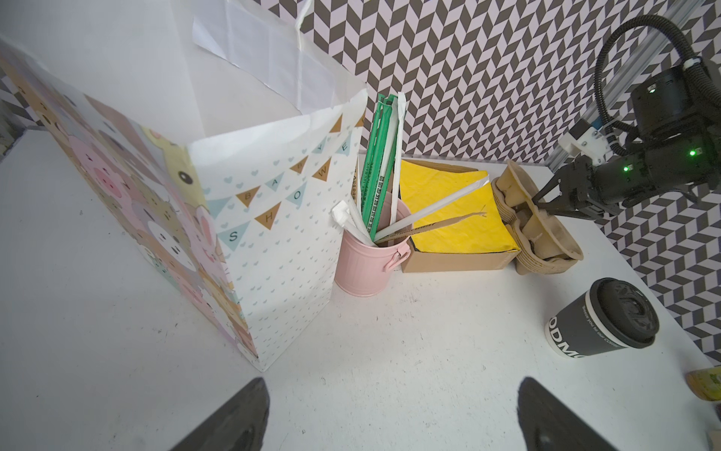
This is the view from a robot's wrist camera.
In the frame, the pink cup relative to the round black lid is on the left.
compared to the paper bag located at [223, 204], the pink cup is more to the right in this shot.
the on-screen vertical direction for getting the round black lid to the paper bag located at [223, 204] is up
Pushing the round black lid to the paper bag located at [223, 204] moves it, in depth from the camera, closer
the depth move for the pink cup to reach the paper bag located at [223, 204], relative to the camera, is closer
